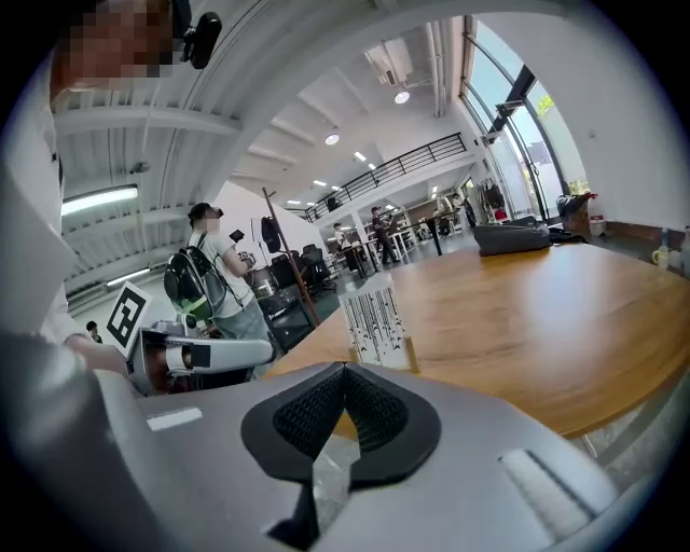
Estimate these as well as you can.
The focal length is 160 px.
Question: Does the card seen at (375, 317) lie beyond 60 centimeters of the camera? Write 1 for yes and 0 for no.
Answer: 0

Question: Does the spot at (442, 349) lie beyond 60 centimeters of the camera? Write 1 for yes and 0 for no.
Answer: 0

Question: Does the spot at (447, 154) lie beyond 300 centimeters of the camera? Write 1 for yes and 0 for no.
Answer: 1

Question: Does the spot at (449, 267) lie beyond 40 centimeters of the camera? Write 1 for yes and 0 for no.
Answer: 1

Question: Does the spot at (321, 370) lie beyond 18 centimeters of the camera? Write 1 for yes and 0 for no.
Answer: 0

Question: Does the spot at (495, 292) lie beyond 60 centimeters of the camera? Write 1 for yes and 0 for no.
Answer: 0

